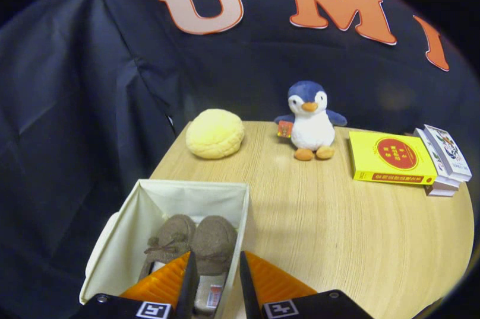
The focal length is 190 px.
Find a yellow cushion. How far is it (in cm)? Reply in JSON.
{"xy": [215, 133], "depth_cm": 47.7}
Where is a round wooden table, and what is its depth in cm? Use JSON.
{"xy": [337, 233], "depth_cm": 32.5}
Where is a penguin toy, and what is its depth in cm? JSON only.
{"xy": [310, 120], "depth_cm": 42.5}
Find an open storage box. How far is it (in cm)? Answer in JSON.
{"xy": [117, 245], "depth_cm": 25.0}
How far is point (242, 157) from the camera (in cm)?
54.4
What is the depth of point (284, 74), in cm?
53.0
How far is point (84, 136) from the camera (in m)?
0.623
